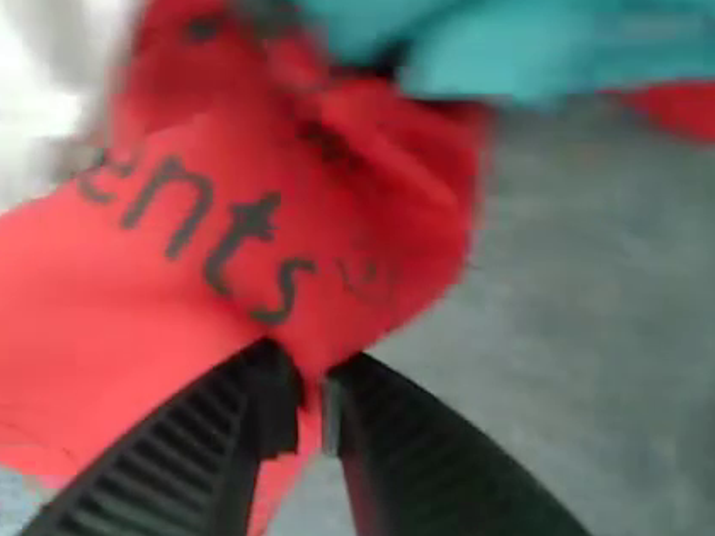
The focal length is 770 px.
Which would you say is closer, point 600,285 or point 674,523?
point 600,285

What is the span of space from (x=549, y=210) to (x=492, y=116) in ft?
0.094

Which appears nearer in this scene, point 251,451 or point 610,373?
point 251,451

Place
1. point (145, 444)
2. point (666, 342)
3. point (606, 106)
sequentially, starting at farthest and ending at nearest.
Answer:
point (666, 342) > point (606, 106) > point (145, 444)

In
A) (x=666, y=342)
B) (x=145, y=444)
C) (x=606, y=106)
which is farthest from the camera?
(x=666, y=342)

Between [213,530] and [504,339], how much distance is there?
0.132 m

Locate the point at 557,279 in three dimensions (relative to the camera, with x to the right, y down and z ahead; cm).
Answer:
(5.3, 0.3, 20.4)

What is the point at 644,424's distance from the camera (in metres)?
0.218

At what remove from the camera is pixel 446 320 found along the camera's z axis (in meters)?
0.208

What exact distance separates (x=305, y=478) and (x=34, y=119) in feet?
0.407

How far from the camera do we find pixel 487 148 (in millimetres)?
192

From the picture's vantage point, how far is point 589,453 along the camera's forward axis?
22.1 centimetres

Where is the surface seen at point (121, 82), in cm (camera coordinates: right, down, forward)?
(-5.0, -3.9, 16.1)

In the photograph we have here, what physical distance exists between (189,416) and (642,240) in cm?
13.6

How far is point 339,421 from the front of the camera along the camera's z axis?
12.6cm

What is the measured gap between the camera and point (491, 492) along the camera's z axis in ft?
0.318

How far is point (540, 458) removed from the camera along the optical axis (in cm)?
22.2

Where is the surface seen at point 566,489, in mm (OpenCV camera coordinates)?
(60, 63, 225)

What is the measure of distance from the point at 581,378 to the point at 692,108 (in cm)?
7.7

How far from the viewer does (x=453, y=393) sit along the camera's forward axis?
0.215m

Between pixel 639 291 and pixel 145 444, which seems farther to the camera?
pixel 639 291

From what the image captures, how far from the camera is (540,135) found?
0.191m

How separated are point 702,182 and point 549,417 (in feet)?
0.246
